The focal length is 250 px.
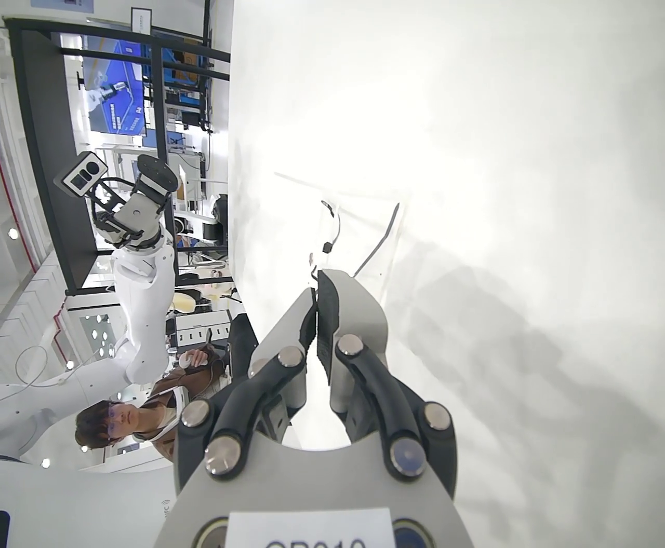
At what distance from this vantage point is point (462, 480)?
0.12 m

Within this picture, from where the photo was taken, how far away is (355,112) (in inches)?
6.33

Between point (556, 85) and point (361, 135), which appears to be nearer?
point (556, 85)

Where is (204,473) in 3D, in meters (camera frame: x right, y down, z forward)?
(-0.028, 0.045, 0.056)

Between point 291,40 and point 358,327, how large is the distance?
0.30 meters

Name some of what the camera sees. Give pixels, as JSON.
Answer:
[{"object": "clear sheet", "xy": [363, 234]}]

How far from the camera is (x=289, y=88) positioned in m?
0.25

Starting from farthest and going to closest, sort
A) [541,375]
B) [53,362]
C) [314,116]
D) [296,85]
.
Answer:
[53,362], [296,85], [314,116], [541,375]

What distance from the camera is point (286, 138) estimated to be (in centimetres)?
26.6

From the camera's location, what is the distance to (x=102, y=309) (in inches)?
166.68

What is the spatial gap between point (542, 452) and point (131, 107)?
18.363ft

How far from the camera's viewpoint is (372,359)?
3.03 inches

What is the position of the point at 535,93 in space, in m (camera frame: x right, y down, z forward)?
(0.071, -0.062, 0.075)

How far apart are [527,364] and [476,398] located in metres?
0.03

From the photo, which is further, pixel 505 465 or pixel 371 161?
pixel 371 161

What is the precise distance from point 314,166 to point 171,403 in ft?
3.87

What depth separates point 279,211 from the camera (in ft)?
0.99

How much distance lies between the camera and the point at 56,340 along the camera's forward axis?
3550 millimetres
